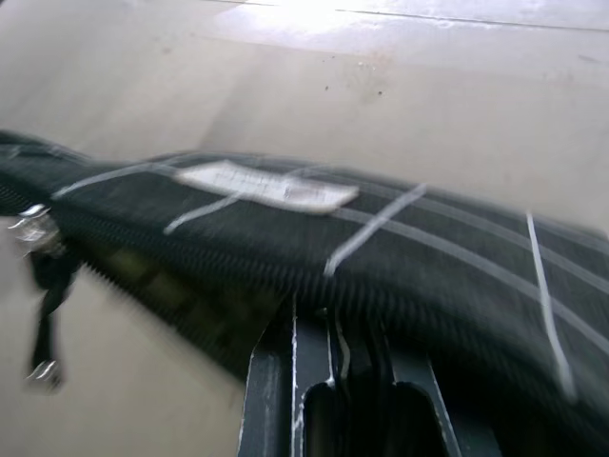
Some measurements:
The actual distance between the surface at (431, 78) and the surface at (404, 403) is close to 18 centimeters.
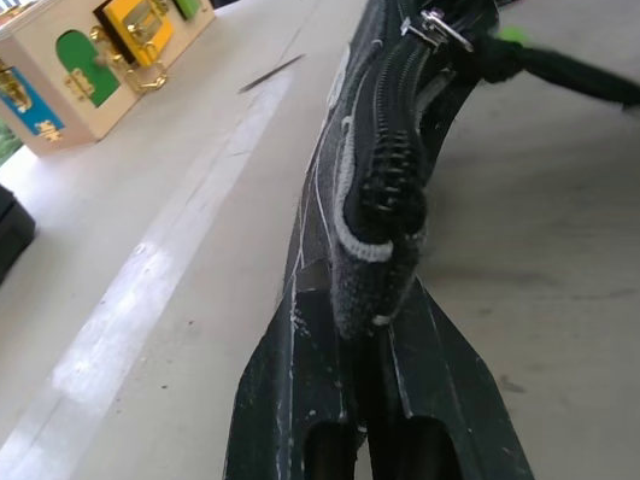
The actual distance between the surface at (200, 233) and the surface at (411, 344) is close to 22 centimeters.
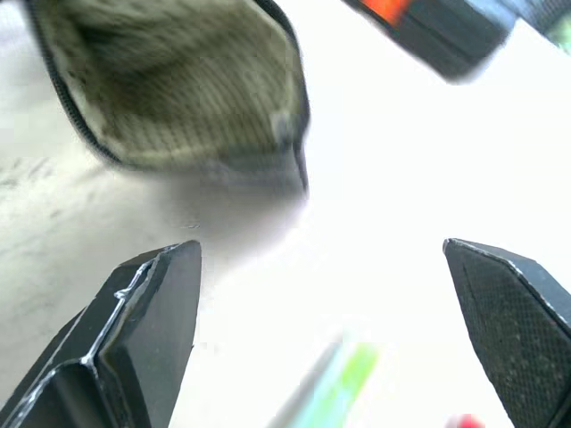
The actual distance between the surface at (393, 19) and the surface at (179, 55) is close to 24 centimeters.
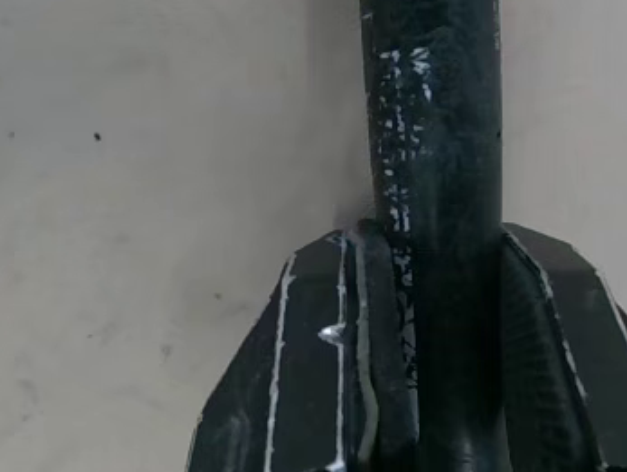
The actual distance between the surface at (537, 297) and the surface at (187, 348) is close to 5 centimeters.
